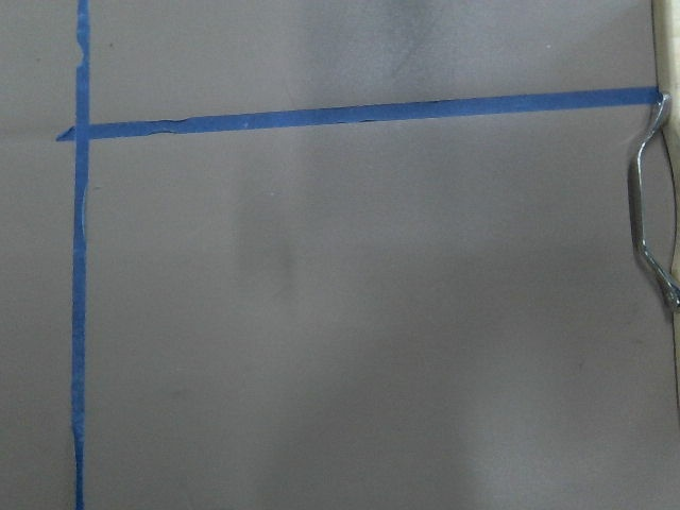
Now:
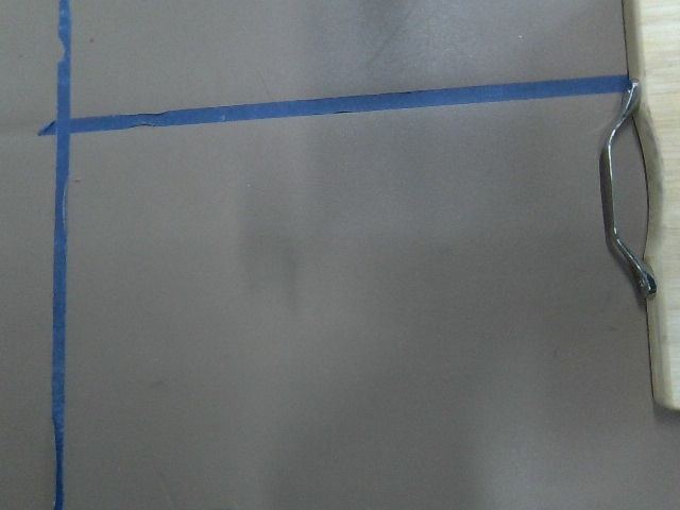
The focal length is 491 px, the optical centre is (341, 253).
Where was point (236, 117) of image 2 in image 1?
[259, 125]
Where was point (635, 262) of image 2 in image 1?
[663, 276]
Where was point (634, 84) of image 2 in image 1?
[665, 97]
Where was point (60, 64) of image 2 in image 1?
[78, 69]
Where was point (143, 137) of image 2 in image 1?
[164, 144]
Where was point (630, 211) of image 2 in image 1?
[658, 224]
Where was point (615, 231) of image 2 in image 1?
[644, 243]
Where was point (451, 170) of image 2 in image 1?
[477, 181]
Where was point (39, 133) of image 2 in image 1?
[58, 139]
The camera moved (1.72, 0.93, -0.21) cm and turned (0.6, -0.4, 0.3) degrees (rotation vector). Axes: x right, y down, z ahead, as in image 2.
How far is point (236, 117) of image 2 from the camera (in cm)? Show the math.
Same point in image 1: (259, 125)
Lens distortion: small
Corrected for the turn = (259, 125) rotated by (-0.6, 0.4, -0.3) degrees = (262, 131)
Parallax in x = 262 - 236 = 26 px
Pixels from centre = 262 - 341 = -79 px
Depth = (focal length × move right - pixels from centre × move ahead) / parallax = (491 × 1.72 - (-79) × (-0.21)) / 26 = (844.52 - 16.59) / 26 = 827.93 / 26 = 31.8 cm
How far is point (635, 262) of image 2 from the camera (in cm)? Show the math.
Same point in image 1: (663, 276)
Lens distortion: small
Corrected for the turn = (663, 276) rotated by (-0.6, 0.4, -0.3) degrees = (668, 280)
Parallax in x = 668 - 635 = 33 px
Pixels from centre = 668 - 341 = 327 px
Depth = (focal length × move right - pixels from centre × move ahead) / parallax = (491 × 1.72 - 327 × (-0.21)) / 33 = (844.52 - (-68.67)) / 33 = 913.19 / 33 = 27.7 cm
